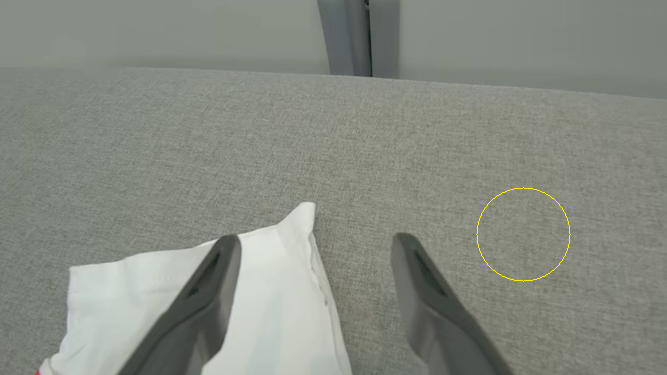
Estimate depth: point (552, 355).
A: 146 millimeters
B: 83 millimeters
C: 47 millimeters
A

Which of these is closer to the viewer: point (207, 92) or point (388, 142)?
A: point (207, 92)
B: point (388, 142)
B

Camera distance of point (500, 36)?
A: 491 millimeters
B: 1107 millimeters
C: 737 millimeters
A

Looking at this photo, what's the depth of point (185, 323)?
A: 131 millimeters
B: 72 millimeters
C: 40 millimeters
B

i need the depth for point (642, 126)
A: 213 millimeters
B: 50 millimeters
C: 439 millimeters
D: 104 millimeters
A

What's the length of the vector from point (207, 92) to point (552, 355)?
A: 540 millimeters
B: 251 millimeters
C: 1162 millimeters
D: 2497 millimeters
B

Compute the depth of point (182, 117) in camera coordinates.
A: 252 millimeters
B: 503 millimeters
A

